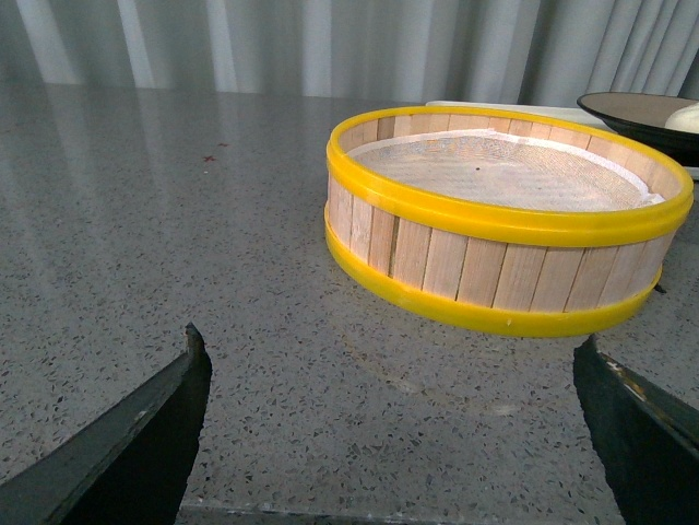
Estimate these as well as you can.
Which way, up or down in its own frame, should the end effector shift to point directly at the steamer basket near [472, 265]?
down
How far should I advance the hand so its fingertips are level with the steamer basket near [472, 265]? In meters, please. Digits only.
0.102
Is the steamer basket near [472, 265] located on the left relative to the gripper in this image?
No.
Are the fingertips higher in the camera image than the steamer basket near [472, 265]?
No.
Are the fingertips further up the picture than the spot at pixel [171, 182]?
No.
